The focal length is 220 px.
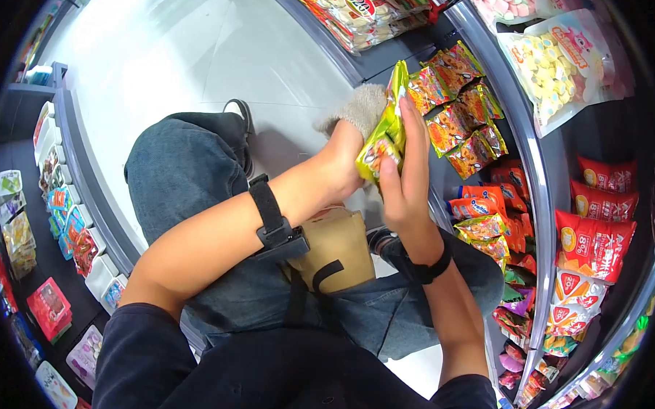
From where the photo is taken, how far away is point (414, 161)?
229 millimetres

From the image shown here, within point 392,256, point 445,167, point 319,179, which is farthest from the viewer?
point 445,167

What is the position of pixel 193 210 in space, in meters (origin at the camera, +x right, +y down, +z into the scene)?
(-0.154, 0.007, 0.225)

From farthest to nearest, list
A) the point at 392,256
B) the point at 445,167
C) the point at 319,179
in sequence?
the point at 445,167
the point at 392,256
the point at 319,179

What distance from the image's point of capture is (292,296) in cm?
41.2

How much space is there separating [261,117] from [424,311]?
748 millimetres

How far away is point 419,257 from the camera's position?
0.274m

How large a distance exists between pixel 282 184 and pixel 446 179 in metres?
0.626

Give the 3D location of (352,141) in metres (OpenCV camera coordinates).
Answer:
(0.025, -0.062, 0.213)

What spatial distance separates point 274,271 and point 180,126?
294 millimetres

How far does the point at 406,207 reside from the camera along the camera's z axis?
0.790 ft

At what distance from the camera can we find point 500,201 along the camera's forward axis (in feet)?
1.692

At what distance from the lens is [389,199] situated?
0.238 meters

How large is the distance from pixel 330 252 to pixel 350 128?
1.135 feet

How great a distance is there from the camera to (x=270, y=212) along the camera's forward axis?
0.218 m

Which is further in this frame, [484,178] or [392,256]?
[484,178]

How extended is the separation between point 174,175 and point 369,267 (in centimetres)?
46.8

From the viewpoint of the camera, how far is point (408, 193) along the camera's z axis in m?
0.239

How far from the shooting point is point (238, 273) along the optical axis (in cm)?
29.5

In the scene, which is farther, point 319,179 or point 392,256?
point 392,256

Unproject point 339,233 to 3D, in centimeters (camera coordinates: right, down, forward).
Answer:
(2.8, 6.6, 49.8)

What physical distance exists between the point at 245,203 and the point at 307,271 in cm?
33.1

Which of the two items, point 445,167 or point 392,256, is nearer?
point 392,256
